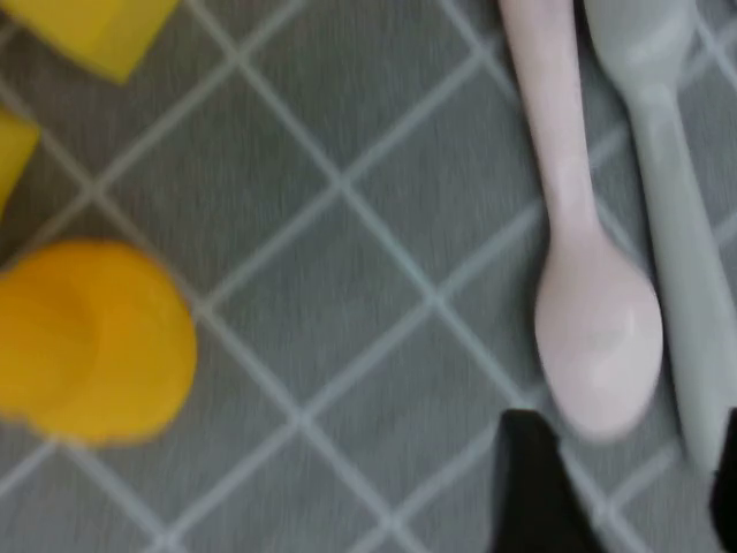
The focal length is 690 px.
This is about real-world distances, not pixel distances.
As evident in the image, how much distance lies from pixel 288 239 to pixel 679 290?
0.113 m

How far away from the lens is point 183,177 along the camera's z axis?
0.185 meters

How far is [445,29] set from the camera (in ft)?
0.608

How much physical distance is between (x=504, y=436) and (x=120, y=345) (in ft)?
0.311

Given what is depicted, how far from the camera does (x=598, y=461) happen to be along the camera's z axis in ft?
0.678

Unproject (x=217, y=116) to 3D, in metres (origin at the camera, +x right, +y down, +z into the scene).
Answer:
(-0.039, -0.044, 0.183)

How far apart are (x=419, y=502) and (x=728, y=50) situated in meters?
0.154

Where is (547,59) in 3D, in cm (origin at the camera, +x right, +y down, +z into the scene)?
(4.8, -6.0, 18.4)

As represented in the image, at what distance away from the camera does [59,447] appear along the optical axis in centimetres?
19.7

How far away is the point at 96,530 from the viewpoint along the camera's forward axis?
202 millimetres

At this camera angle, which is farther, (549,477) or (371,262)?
(371,262)

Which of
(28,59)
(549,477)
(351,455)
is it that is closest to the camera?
(549,477)

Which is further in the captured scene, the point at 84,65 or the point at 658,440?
the point at 658,440

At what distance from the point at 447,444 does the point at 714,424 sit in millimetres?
80

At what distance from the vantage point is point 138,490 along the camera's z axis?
7.92 inches

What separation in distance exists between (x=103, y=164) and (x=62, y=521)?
10.2 centimetres

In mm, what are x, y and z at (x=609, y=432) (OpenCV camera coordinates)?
(69, 41, 197)

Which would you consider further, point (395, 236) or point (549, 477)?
point (395, 236)

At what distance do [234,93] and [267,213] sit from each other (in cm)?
3.2

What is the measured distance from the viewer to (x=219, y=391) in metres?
0.196

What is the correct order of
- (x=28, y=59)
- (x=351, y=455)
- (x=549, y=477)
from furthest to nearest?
(x=351, y=455) > (x=28, y=59) > (x=549, y=477)

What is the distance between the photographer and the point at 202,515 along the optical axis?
0.662ft

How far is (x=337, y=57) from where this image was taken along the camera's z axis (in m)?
0.184
